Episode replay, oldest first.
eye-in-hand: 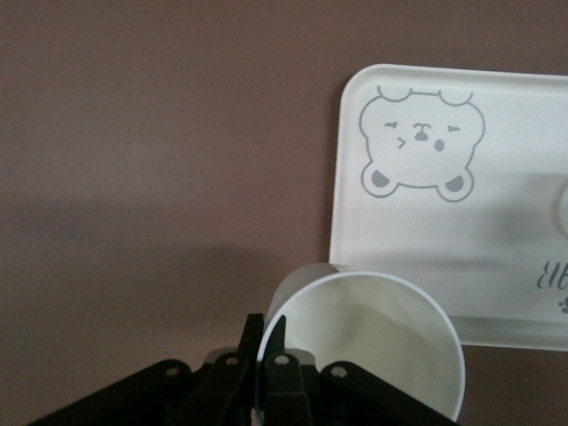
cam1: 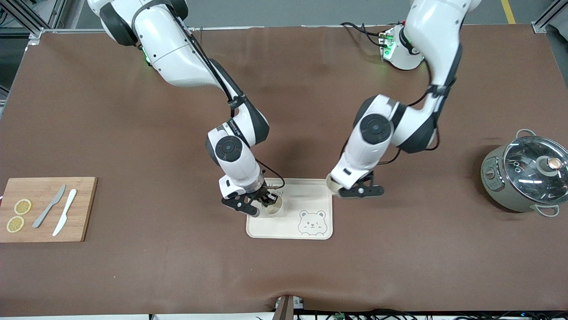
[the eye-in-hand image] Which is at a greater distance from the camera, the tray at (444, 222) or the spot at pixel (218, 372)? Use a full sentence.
Given the tray at (444, 222) and the spot at pixel (218, 372), the farther one from the lens is the tray at (444, 222).

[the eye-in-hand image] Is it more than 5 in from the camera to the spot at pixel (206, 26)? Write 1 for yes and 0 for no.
1

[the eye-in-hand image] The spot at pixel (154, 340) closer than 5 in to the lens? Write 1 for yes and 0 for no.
0

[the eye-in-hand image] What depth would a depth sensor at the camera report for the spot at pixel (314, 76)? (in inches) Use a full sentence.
By my estimate, the spot at pixel (314, 76) is 10.9 in from the camera.

